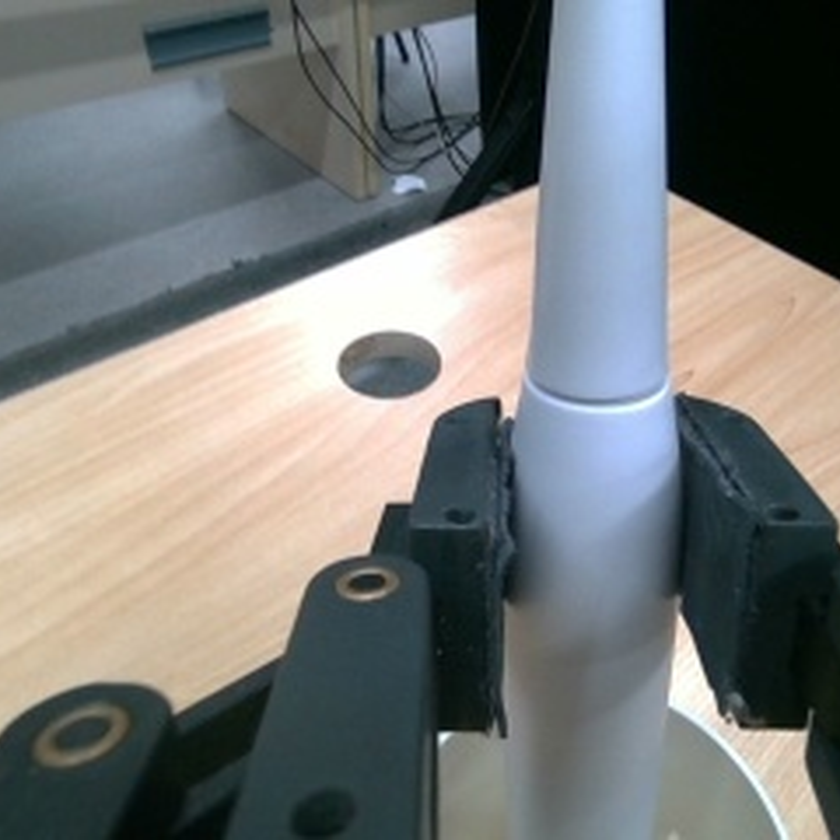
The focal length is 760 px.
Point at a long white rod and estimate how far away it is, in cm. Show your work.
Position in the image: (593, 607)
Opposite edges: (520, 417), (673, 423)
Span in pixels = sqrt((673 - 520)^2 + (423 - 417)^2) = 153 px
Actual span: about 1.8 cm
Distance = focal length * actual span / span in pixels = 760 * 1.8 / 153 = 8.9 cm
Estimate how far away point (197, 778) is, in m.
0.064
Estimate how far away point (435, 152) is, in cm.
173.7
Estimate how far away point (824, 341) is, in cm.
40.0
